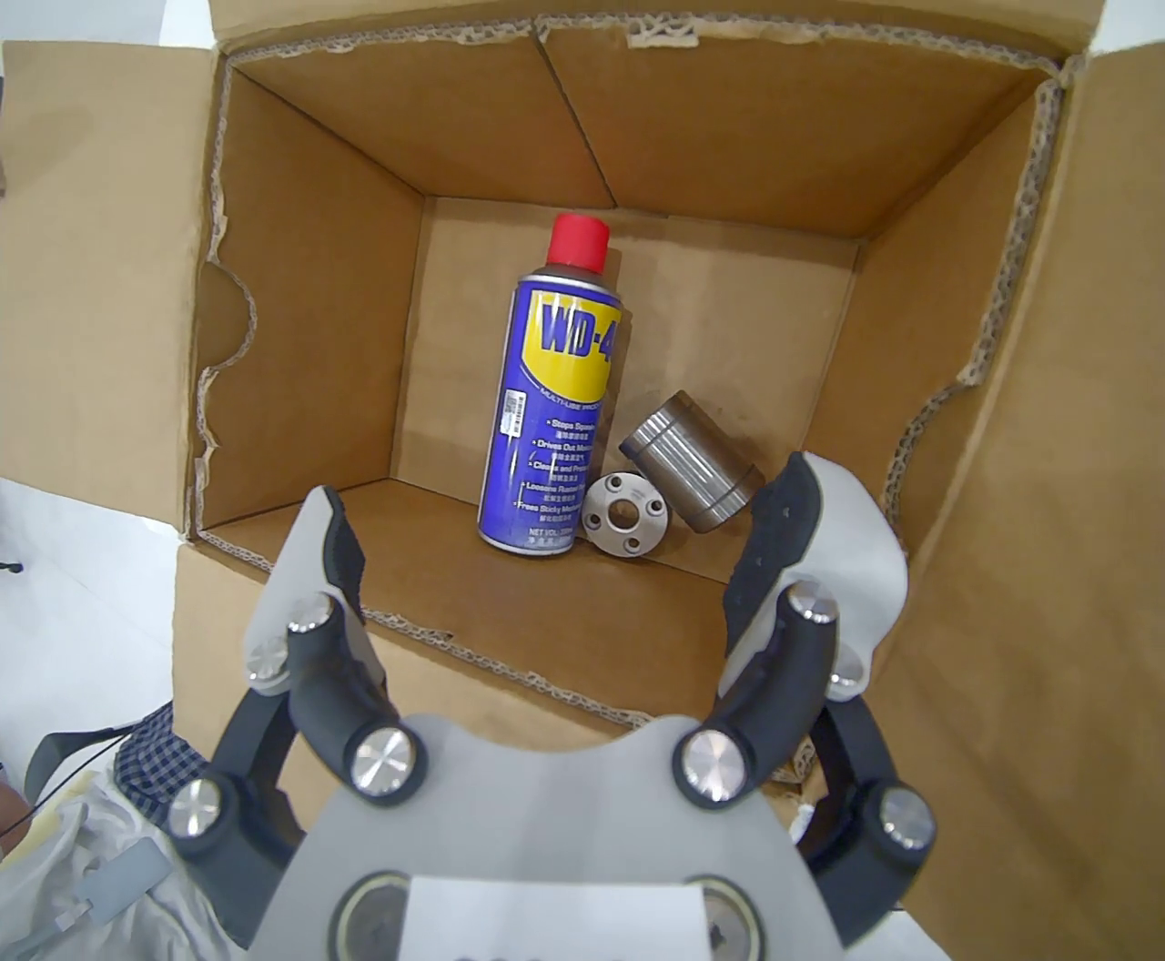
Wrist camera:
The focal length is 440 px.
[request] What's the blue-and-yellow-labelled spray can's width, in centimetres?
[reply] I'd estimate 6.2 centimeters.
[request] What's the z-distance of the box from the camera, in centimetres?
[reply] Somewhere near 24.0 centimeters.
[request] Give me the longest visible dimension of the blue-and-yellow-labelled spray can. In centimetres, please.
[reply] About 19.6 centimeters.
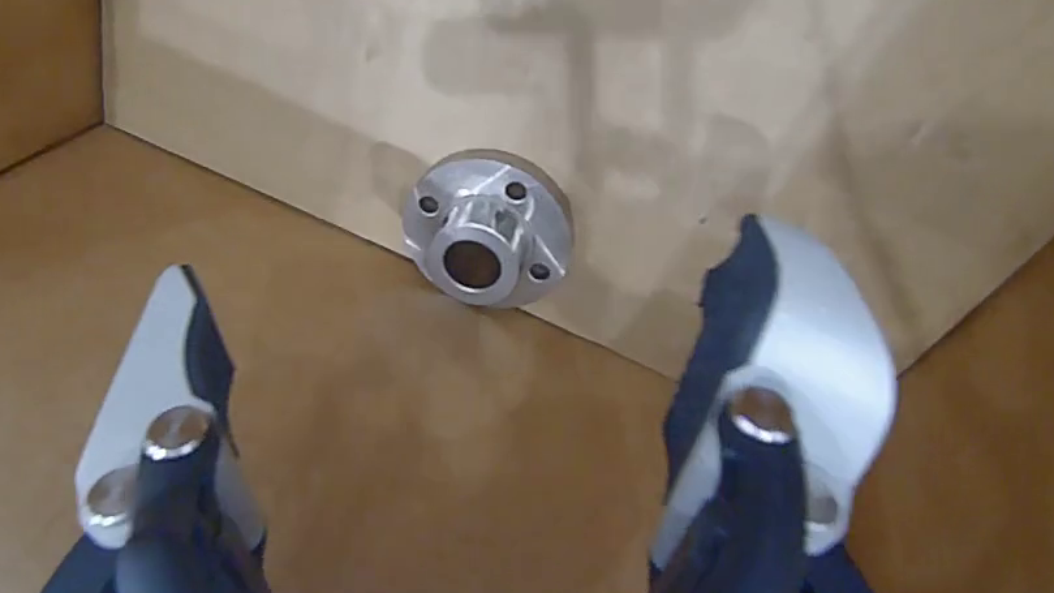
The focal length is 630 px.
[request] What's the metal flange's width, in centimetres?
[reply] I'd estimate 5.6 centimeters.
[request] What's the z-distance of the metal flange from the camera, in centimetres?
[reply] Somewhere near 19.1 centimeters.
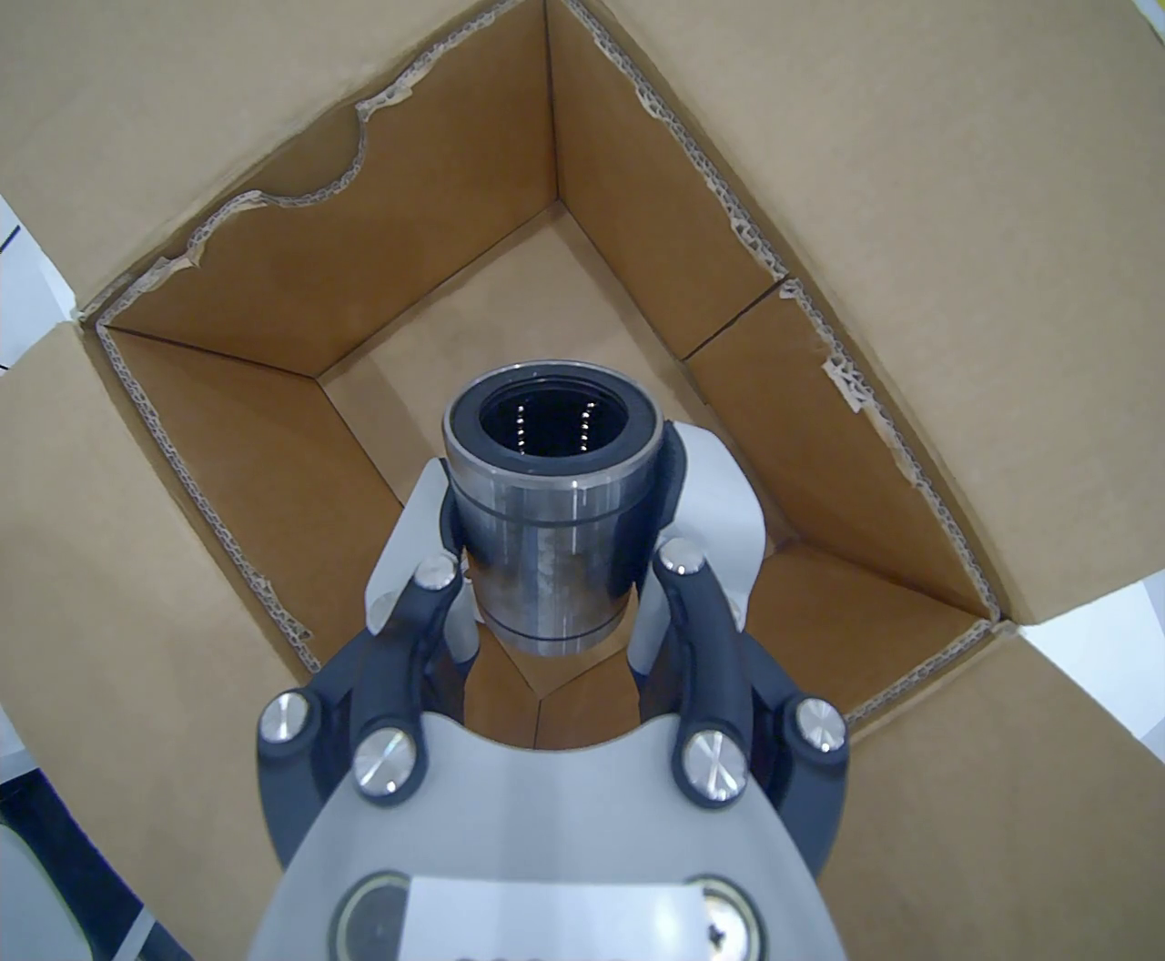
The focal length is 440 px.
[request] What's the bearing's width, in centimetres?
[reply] I'd estimate 4.5 centimeters.
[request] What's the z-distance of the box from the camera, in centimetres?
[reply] Somewhere near 20.1 centimeters.
